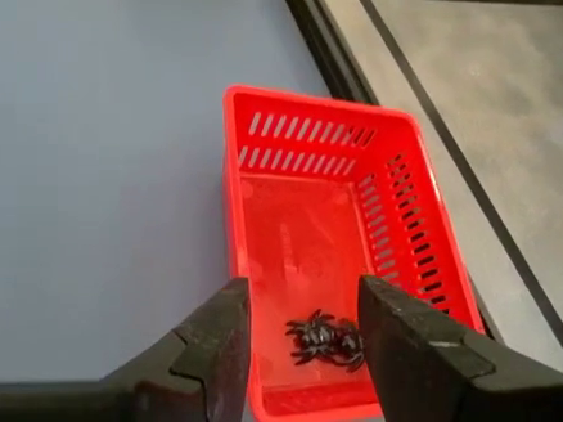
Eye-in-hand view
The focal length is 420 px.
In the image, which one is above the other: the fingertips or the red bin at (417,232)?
the red bin at (417,232)
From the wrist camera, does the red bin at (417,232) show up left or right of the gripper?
right
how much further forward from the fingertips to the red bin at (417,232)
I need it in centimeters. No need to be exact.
12 centimeters
